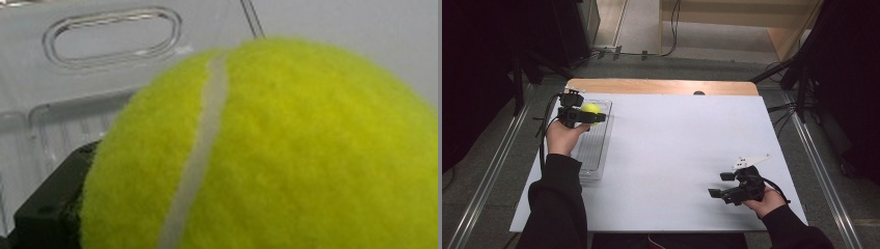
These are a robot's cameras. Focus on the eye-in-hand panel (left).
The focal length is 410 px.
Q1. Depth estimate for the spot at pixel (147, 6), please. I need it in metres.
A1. It's about 0.162 metres away.

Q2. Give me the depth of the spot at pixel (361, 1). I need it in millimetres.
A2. About 283 millimetres.

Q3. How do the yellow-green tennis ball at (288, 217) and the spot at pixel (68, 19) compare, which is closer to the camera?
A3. The yellow-green tennis ball at (288, 217) is nearer.

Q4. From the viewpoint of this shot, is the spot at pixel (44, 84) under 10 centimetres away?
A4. No.

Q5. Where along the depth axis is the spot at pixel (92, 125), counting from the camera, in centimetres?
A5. I'd say 21.0 centimetres.

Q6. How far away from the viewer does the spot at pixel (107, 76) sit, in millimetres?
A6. It's roughly 207 millimetres from the lens.

